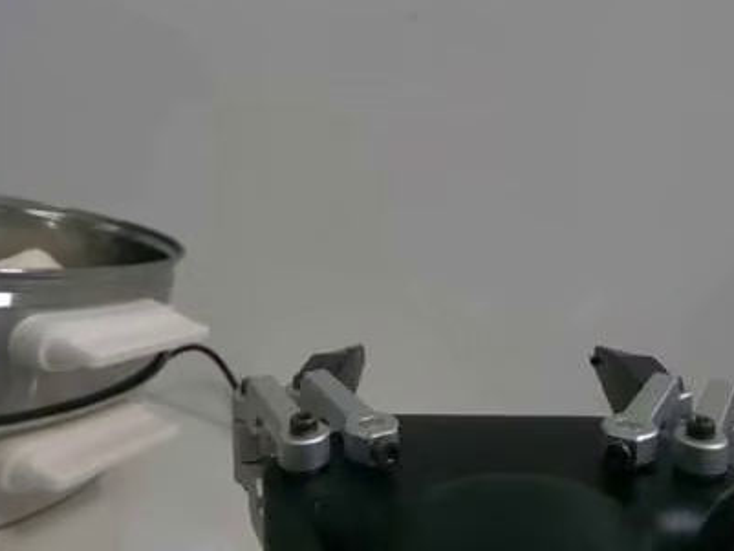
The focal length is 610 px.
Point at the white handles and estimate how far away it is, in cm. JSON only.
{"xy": [99, 335], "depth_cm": 28.0}
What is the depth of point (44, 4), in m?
0.715
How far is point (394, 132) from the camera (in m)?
0.607
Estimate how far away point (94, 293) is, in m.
0.301
